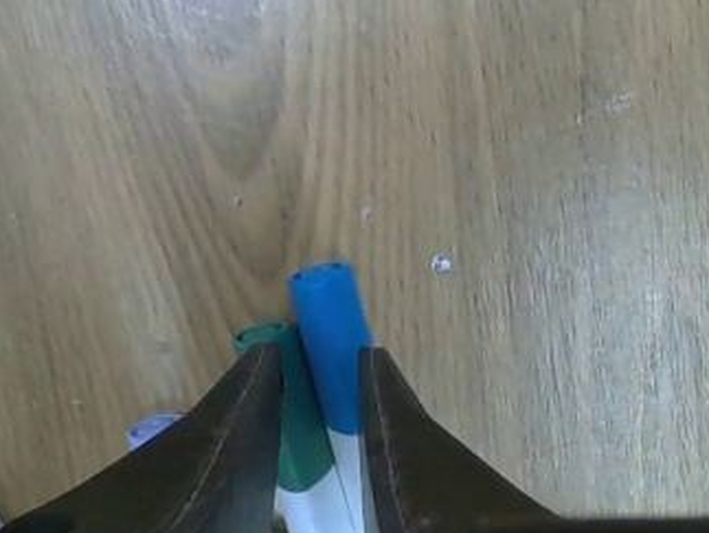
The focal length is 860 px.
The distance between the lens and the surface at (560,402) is 17.0 centimeters.
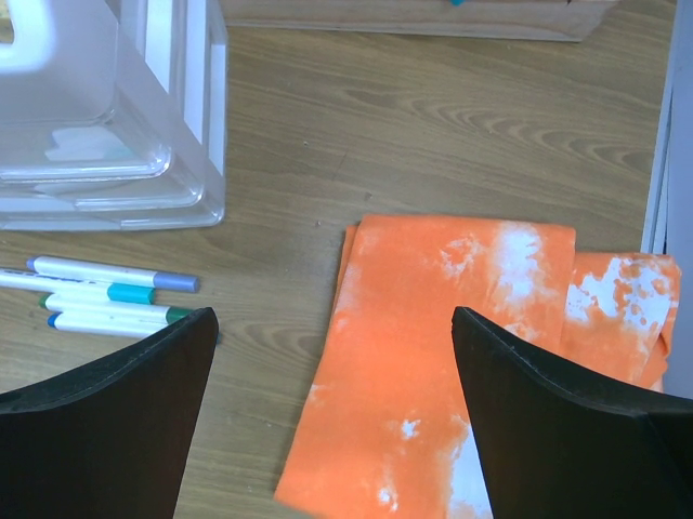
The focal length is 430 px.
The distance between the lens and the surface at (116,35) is 14.3 centimeters.
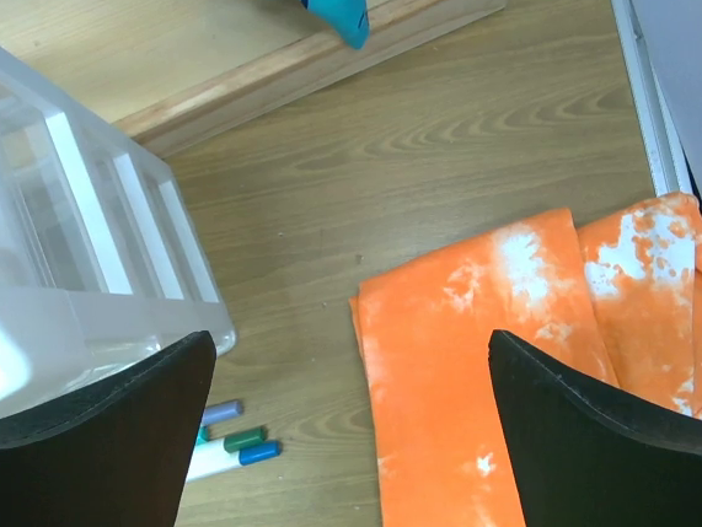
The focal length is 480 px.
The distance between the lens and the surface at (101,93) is 42.2 centimeters.
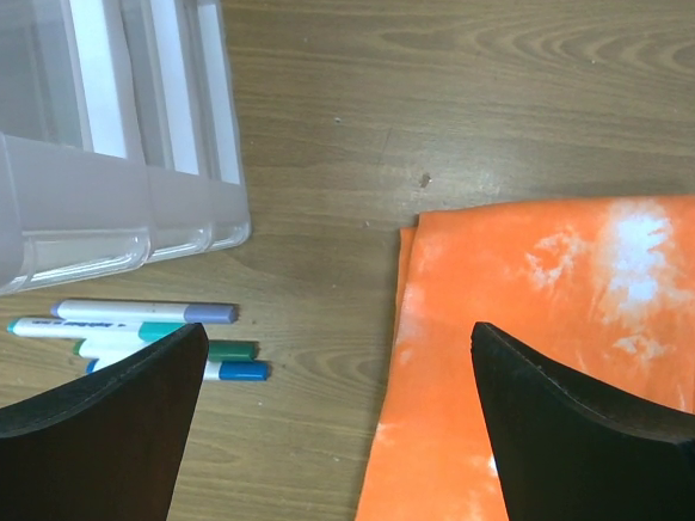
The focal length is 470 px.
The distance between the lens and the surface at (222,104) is 28.7 centimeters.
